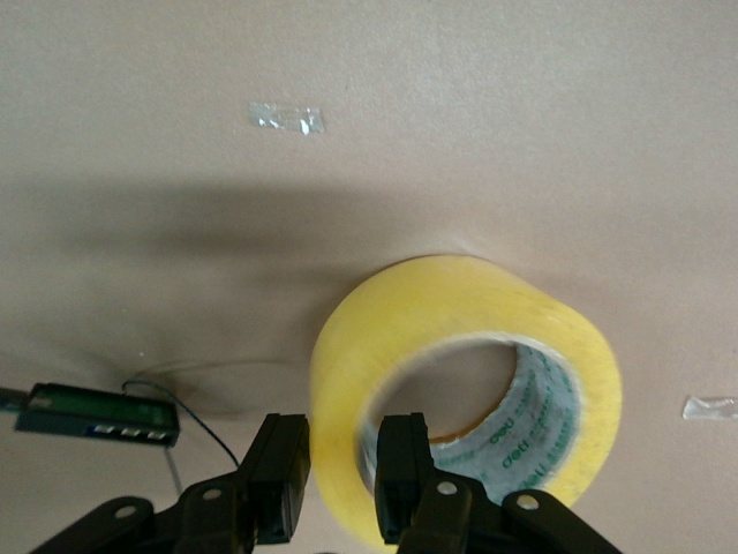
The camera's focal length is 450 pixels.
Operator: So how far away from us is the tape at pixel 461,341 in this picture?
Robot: 14.7 cm or so.
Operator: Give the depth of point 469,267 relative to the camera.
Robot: It's about 17.4 cm away.
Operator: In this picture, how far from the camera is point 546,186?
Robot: It's 18.5 cm away.
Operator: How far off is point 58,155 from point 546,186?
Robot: roughly 19.3 cm
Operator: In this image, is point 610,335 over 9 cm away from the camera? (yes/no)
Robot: yes
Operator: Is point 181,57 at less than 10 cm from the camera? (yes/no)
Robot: no
